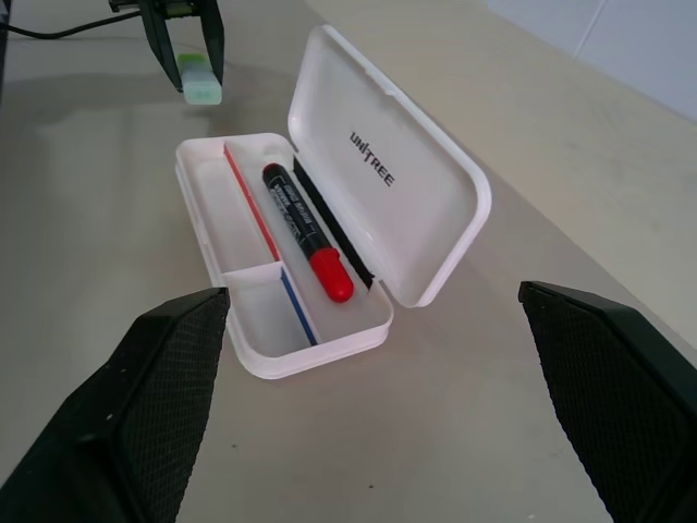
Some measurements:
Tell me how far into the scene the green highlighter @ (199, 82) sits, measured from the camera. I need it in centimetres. Approx. 31.1 cm.
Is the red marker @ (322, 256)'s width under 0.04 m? Yes.
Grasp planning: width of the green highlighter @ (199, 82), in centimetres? Approx. 2.4 cm.
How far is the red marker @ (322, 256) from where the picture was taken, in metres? Approx. 0.256 m.
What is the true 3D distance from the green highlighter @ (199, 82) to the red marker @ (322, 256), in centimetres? Approx. 16.7 cm.
